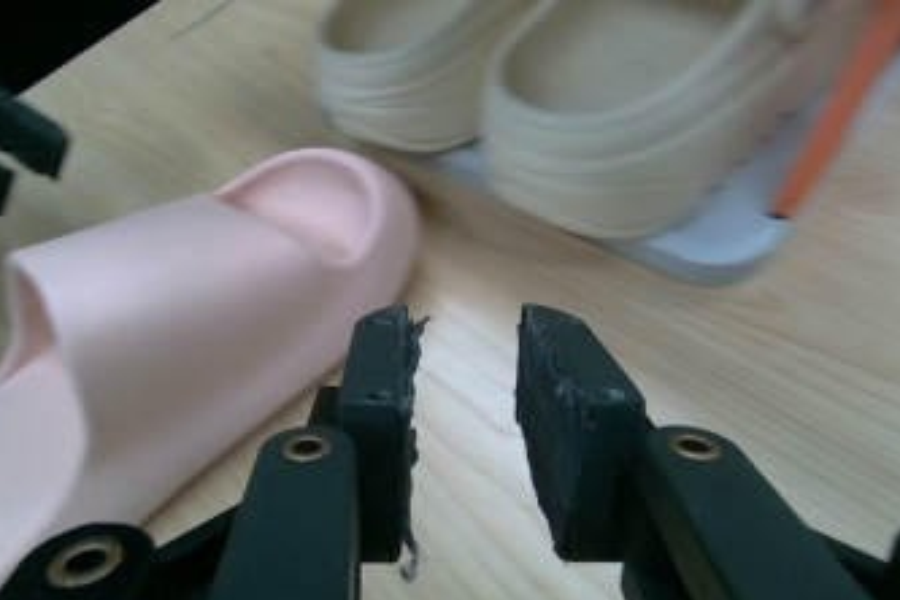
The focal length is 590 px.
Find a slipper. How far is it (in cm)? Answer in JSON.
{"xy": [190, 306], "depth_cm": 18.7}
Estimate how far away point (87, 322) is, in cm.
16.7
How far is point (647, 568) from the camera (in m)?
0.073
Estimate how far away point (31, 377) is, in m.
0.231
